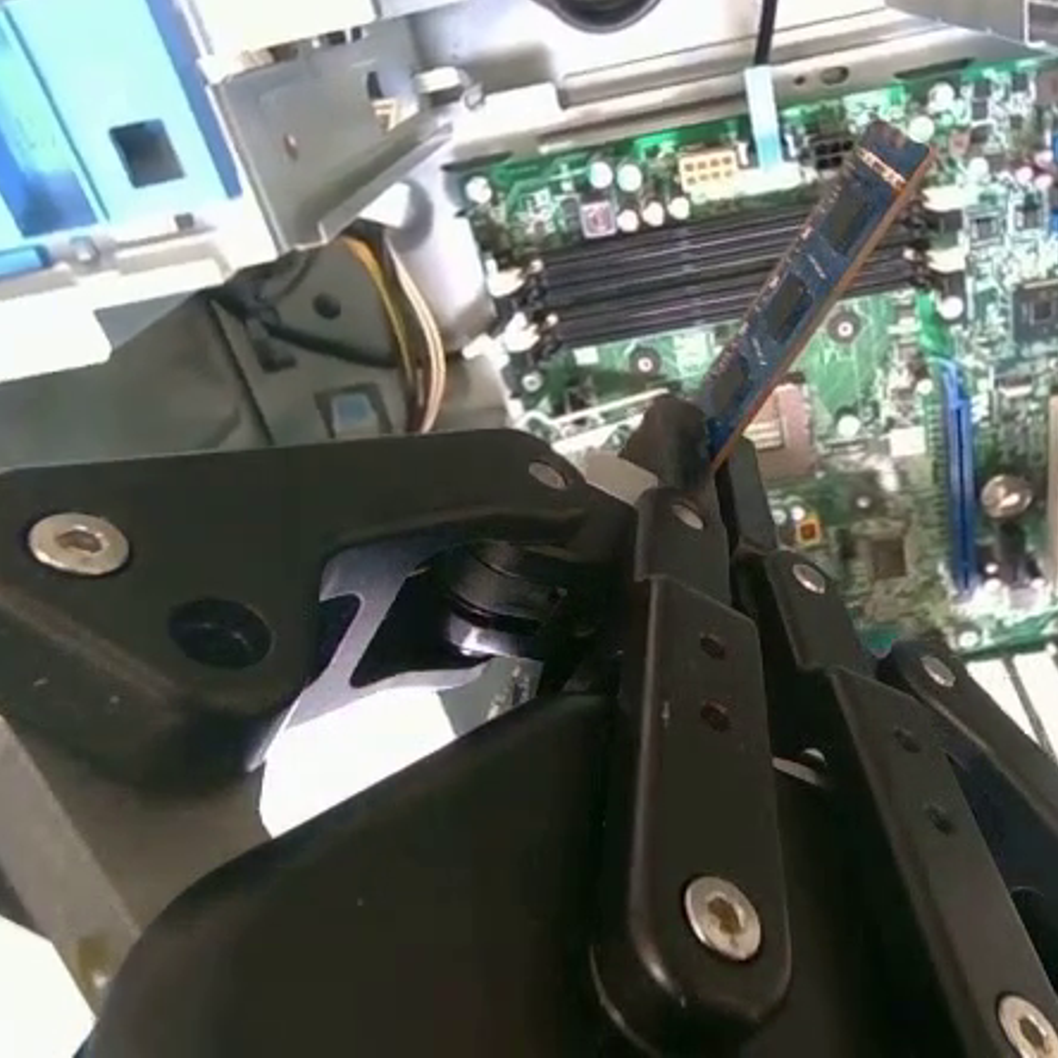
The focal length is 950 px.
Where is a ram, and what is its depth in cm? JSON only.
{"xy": [818, 272], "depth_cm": 14.0}
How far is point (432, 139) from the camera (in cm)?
28.5
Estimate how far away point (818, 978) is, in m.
0.068
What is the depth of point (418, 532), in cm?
9.3
